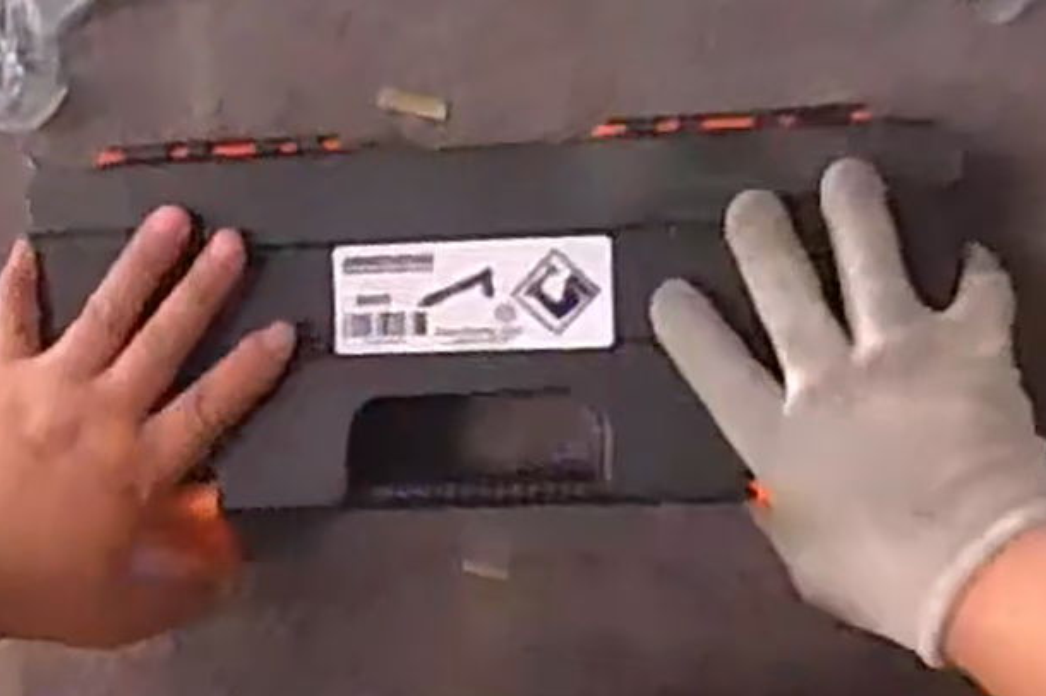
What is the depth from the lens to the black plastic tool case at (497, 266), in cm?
51.9
